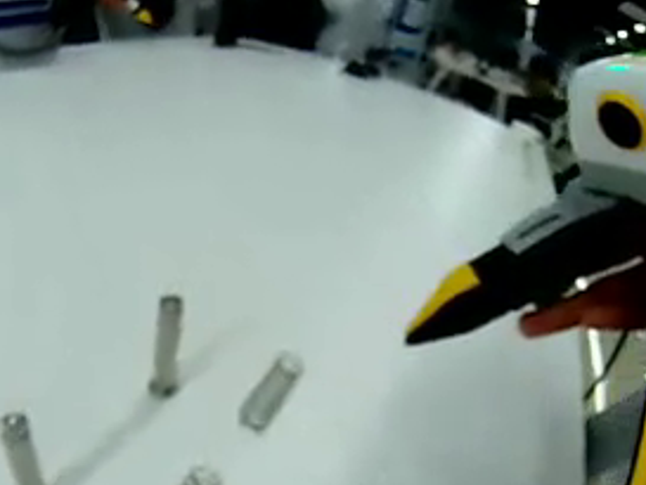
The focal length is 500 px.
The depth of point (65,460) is 18.8 centimetres.
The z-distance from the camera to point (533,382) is 34.5 centimetres.
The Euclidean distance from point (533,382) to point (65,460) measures 31.9 centimetres.
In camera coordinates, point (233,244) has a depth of 39.0 centimetres.
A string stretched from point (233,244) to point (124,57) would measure 86.6 centimetres.
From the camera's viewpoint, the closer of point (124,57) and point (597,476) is point (597,476).
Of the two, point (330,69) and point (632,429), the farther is point (330,69).
